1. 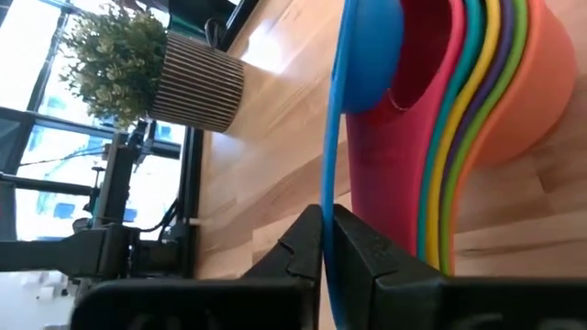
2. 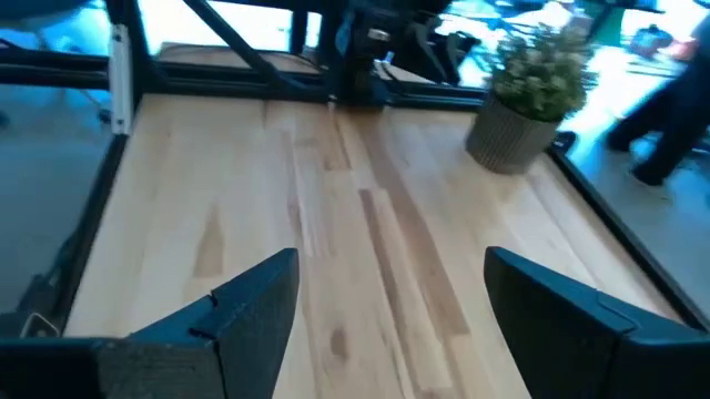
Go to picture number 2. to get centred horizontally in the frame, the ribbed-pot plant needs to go left.
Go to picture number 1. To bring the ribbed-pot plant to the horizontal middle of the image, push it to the right.
